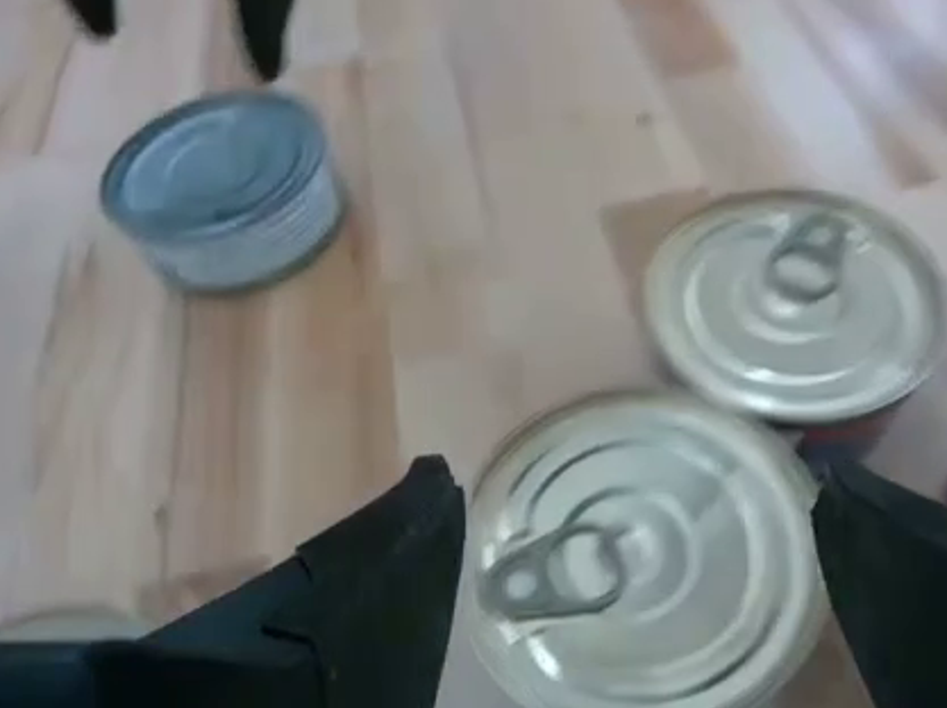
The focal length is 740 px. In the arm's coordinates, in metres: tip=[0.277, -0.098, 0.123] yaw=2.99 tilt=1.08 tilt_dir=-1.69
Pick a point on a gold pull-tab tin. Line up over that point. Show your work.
Gold pull-tab tin: pixel (641, 557)
Where the gripper would land: (640, 662)
Error right in the image ≈ 0.002 m
Error up in the image ≈ 0.024 m
Image right, in the arm's axes = (cos(yaw), sin(yaw)) = (cos(2.99), sin(2.99)) = (-0.989, 0.151)
Image up, in the arm's axes = (-sin(yaw), cos(yaw)) = (-0.151, -0.989)
Move = error right · image right + error up · image up = 0.002 · (-0.989, 0.151) + 0.024 · (-0.151, -0.989) = (-0.006, -0.023) m
Target = tip + move = (0.277, -0.098) + (-0.006, -0.023) = (0.271, -0.121) m
Length of the move = √((-0.006)² + (-0.023)²) = 0.024 m
Already lined up (within 0.02 m)? 0.024 ≥ 0.02, so no
